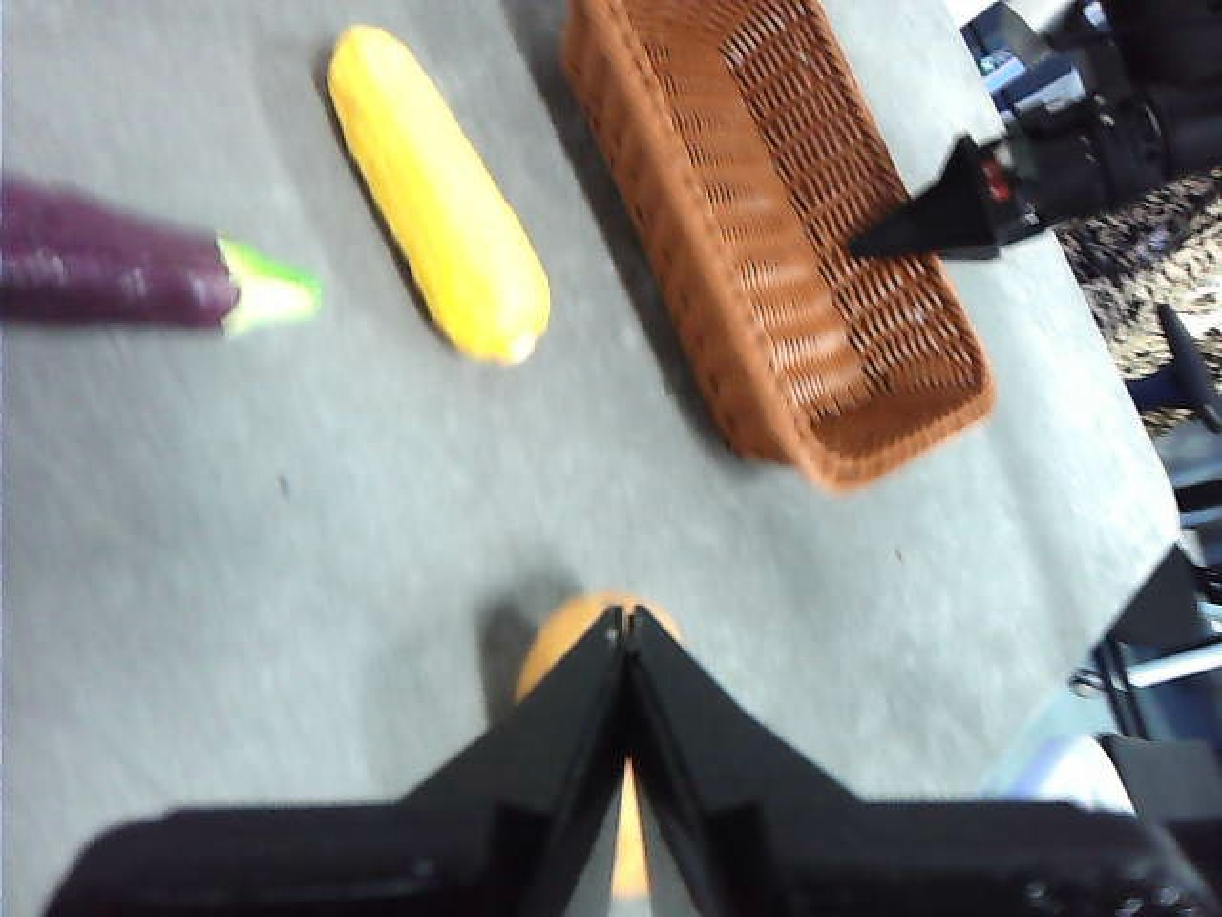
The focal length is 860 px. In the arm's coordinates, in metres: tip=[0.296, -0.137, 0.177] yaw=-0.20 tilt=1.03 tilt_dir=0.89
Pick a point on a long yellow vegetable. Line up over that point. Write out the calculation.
Long yellow vegetable: at (436, 188)
Spot straight below the gripper: (274, 780)
Gap right in the image: about 0.006 m
Gap up in the image: about 0.201 m
Image right, in the arm's axes = (cos(yaw), sin(yaw)) = (cos(-0.20), sin(-0.20)) = (0.980, -0.199)
Image up, in the arm's axes = (-sin(yaw), cos(yaw)) = (0.199, 0.980)
Move = gap right * image right + gap up * image up = 0.006 * (0.980, -0.199) + 0.201 * (0.199, 0.980) = (0.046, 0.196) m
Target = tip + move = (0.296, -0.137) + (0.046, 0.196) = (0.342, 0.059) m
Length of the move = sqrt(0.046^2 + 0.196^2) = 0.201 m
Lined up already (within 0.02 m)? 0.201 >= 0.02, so no
